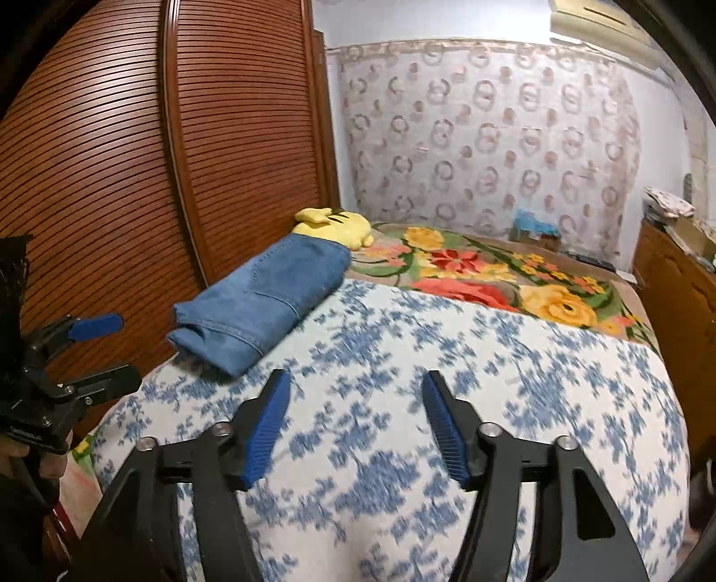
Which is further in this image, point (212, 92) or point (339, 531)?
point (212, 92)

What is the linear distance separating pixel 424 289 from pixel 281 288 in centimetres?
63.7

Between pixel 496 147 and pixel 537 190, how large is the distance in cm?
39.3

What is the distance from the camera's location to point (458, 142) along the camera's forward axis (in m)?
1.56

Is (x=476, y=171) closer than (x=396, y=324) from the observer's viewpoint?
No

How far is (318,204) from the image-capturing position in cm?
120.9

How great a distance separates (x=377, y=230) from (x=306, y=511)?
128.1 centimetres

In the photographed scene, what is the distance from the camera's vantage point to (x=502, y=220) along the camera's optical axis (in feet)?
5.60

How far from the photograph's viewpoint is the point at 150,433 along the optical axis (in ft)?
0.78

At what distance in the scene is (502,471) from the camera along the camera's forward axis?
5.7cm

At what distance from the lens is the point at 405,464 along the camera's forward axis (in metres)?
0.21

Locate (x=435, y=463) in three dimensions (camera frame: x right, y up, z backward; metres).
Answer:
(0.068, -0.136, -0.211)

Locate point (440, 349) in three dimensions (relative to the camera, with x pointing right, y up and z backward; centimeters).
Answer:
(10.0, -5.2, -32.6)

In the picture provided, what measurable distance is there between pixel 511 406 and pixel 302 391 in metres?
0.22

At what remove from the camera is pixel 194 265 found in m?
0.75

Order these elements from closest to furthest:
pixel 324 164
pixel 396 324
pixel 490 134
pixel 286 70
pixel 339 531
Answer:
pixel 339 531, pixel 396 324, pixel 286 70, pixel 324 164, pixel 490 134

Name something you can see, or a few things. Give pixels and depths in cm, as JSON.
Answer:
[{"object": "quilt", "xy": [448, 358], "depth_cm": 31.3}, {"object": "jeans", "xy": [264, 300], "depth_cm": 37.0}]

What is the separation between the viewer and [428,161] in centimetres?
173.7
